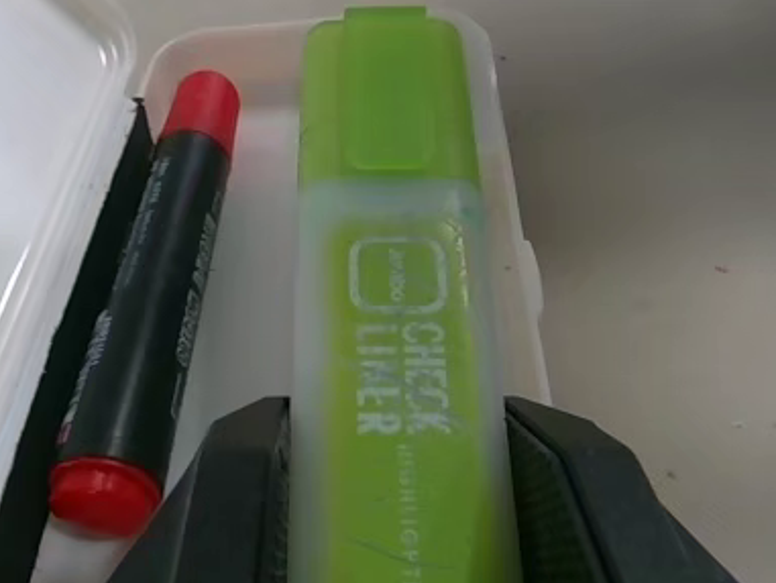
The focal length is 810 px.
For this image, determine the depth of the light-green marker at (412, 473). Measure in cm. 8 cm
Could a parallel gripper set to 4 cm close around the red marker at (147, 351)? Write 1 for yes and 0 for no. 1
Based on this photo, what's the distance between the red marker at (147, 351) and the light-green marker at (412, 473) (cm)? 7 cm
Depth reading at the red marker at (147, 351) (cm)? 14 cm
